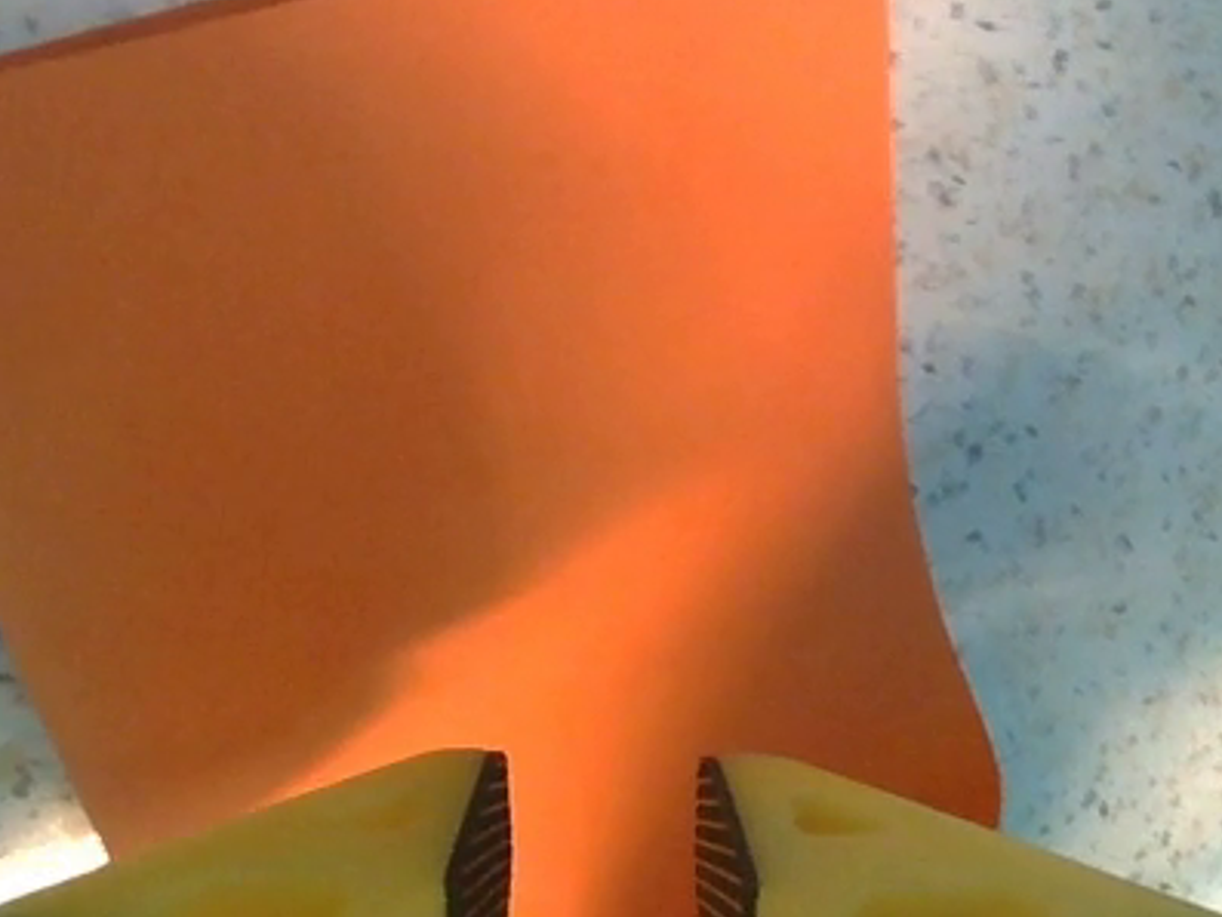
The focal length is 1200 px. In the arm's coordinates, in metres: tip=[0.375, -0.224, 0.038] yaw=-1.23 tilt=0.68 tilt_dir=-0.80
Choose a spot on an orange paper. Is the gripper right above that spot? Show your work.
Orange paper: pixel (386, 340)
Where the gripper would land: (446, 683)
Offset right in the image ≈ -0.005 m
Offset up in the image ≈ 0.034 m
Image right, in the arm's axes = (cos(yaw), sin(yaw)) = (cos(-1.23), sin(-1.23)) = (0.334, -0.942)
Image up, in the arm's axes = (-sin(yaw), cos(yaw)) = (0.942, 0.334)
Move = offset right × image right + offset up × image up = -0.005 × (0.334, -0.942) + 0.034 × (0.942, 0.334) = (0.030, 0.016) m
New position = tip + move = (0.375, -0.224) + (0.030, 0.016) = (0.405, -0.208) m
Length of the move = √(0.030² + 0.016²) = 0.034 m
Lined up (within 0.02 m)? 0.034 ≥ 0.02, so no
